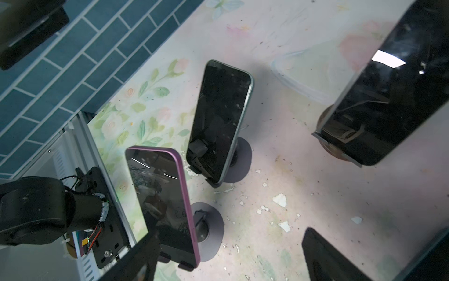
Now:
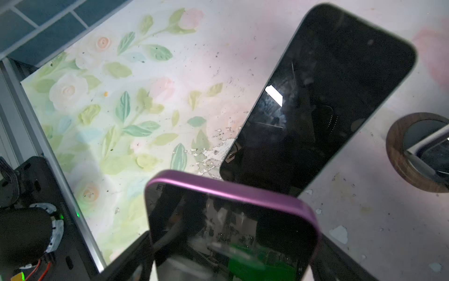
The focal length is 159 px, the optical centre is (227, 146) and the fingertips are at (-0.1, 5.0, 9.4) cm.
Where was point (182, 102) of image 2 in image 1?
[175, 121]
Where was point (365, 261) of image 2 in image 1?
[299, 218]
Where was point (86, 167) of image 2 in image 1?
[121, 170]
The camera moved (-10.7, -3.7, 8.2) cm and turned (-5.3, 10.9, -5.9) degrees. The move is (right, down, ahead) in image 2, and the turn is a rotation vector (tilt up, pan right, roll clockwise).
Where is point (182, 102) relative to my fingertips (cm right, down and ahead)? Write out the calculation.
In image 1: (175, 121)
Lens distortion: small
With the camera's turn undone = (175, 121) rotated by (5.3, -10.9, 5.9) degrees = (141, 95)
Parallax in x = 141 - 182 = -41 px
Pixels from centre = 141 - 227 = -86 px
Depth = (focal length * move right - pixels from centre * move ahead) / parallax = (159 * (-10.7) - (-86) * 8.2) / (-41) = (-1701.3 - (-705.2)) / (-41) = -996.1 / (-41) = 24.3 cm
Right of the camera ~ -7.0 cm
Down from the camera ~ -6.3 cm
From the fingertips = (right, down, depth) - fingertips = (-7.0, -6.3, 24.3) - (-0.1, 5.0, 9.4) = (-6.9, -11.3, 14.9) cm
Between the fingers? no
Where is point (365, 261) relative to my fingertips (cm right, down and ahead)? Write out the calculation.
In image 1: (299, 218)
Lens distortion: small
With the camera's turn undone = (299, 218) rotated by (5.3, -10.9, 5.9) degrees = (257, 202)
Parallax in x = 257 - 365 = -108 px
Pixels from centre = 257 - 227 = 30 px
Depth = (focal length * move right - pixels from centre * move ahead) / parallax = (159 * (-10.7) - 30 * 8.2) / (-108) = (-1701.3 - 246) / (-108) = -1947.3 / (-108) = 18.0 cm
Right of the camera ~ 15.6 cm
Down from the camera ~ 12.2 cm
From the fingertips = (right, down, depth) - fingertips = (15.6, 12.2, 18.0) - (-0.1, 5.0, 9.4) = (15.7, 7.2, 8.6) cm
Between the fingers? no
